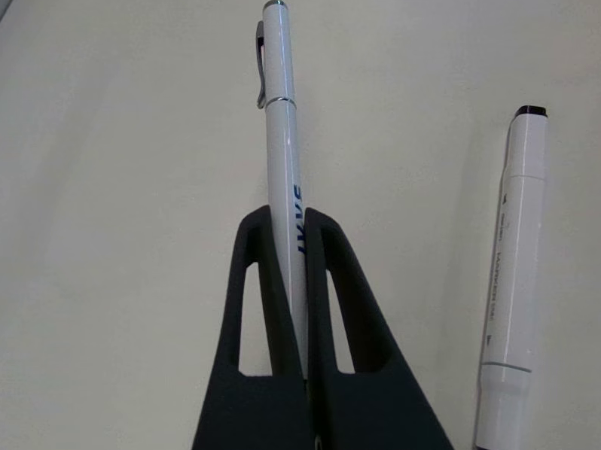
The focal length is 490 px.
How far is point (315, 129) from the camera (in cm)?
23.2
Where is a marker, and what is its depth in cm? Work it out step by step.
Pixel: (507, 341)
Edge pixels: (491, 284), (534, 289)
Size in the image = sqrt((534 - 491)**2 + (289 - 284)**2) = 43 px
True size ~ 1.7 cm
Distance from the camera = focal length * true size / size in the image = 490 * 1.7 / 43 = 19.4 cm
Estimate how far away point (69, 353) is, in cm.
21.2
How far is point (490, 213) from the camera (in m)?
0.213
